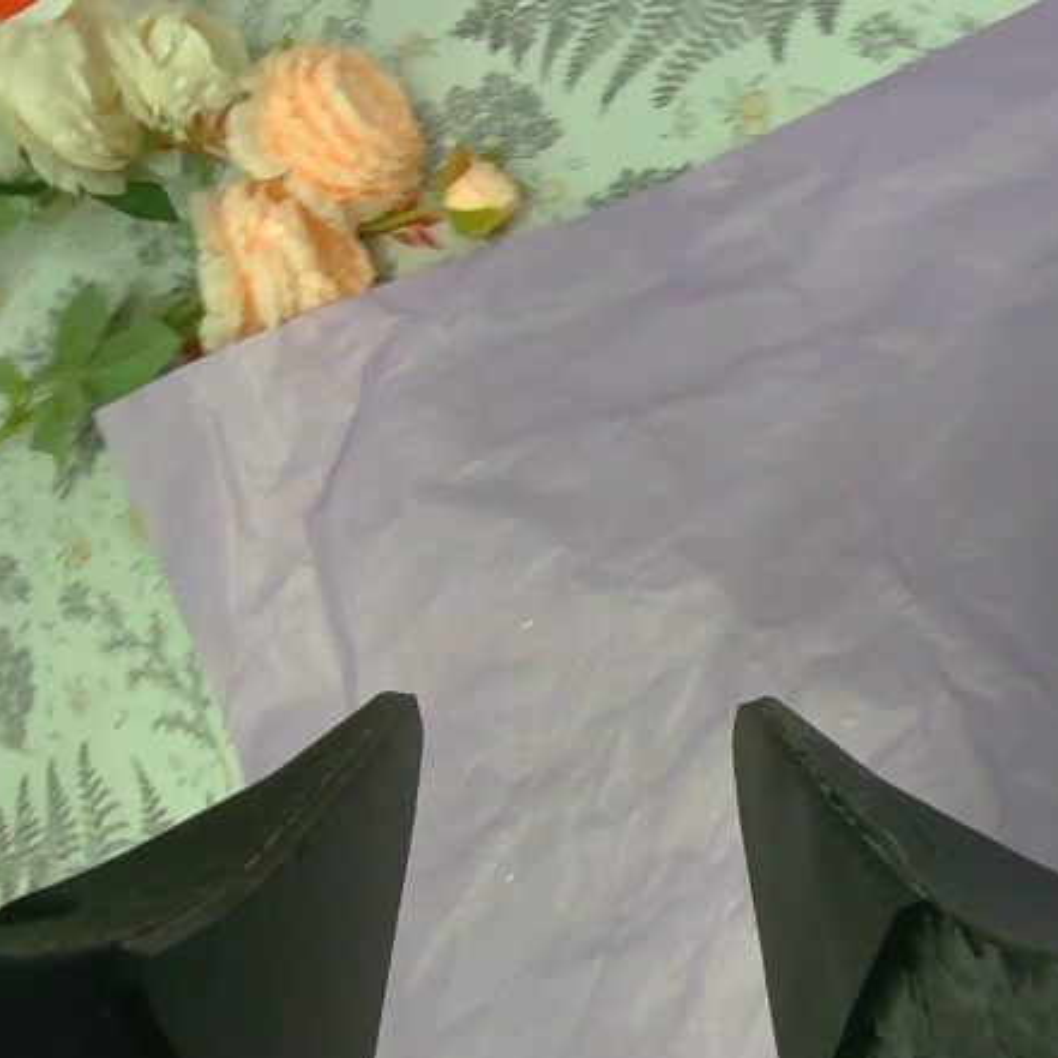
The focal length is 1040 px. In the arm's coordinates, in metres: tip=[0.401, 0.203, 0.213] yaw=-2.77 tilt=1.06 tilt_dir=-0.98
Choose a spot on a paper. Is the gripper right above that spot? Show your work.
Paper: pixel (1018, 430)
Going straight down, the gripper lands at: (811, 729)
Gap right in the picture ~ 0.070 m
Gap up in the picture ~ 0.093 m
Picture right, in the arm's axes = (cos(yaw), sin(yaw)) = (cos(-2.77), sin(-2.77)) = (-0.932, -0.363)
Picture up, in the arm's axes = (-sin(yaw), cos(yaw)) = (0.363, -0.932)
Move = gap right * picture right + gap up * picture up = 0.070 * (-0.932, -0.363) + 0.093 * (0.363, -0.932) = (-0.031, -0.112) m
Goal = tip + move = (0.401, 0.203) + (-0.031, -0.112) = (0.370, 0.091) m
Length of the move = sqrt((-0.031)**2 + (-0.112)**2) = 0.116 m
Lined up (within 0.02 m)? 0.116 >= 0.02, so no
